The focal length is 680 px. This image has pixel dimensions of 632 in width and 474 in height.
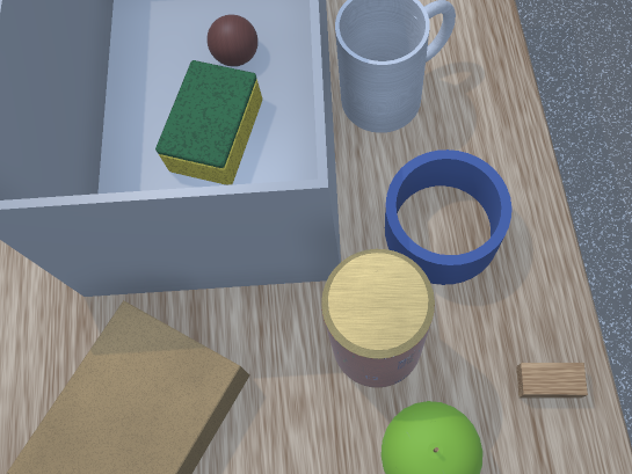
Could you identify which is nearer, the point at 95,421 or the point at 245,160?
the point at 95,421

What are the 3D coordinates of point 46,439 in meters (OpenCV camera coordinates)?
(-0.178, 0.134, 0.463)

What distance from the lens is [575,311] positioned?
0.50 metres

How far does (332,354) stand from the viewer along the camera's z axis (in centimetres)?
50.7

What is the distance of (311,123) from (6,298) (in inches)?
10.93

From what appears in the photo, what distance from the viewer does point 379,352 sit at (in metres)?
0.38

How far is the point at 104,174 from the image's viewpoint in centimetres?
57.2

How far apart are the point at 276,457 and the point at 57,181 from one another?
249 millimetres

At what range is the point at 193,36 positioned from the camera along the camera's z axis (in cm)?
61.5

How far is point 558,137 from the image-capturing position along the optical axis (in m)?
1.58

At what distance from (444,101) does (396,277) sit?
23.5 cm

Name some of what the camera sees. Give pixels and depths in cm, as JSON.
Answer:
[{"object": "ball", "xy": [232, 39], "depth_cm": 56.4}, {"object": "sponge", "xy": [210, 123], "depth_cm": 53.7}, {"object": "mug", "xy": [385, 38], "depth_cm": 55.5}, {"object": "block", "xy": [551, 380], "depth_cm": 47.0}]

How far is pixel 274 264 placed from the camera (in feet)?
1.59

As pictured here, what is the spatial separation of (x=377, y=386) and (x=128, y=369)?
173mm

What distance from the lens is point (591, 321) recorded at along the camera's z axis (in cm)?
50.0

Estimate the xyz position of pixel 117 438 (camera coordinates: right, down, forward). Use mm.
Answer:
(-131, 133, 460)

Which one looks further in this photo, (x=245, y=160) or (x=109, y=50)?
(x=109, y=50)
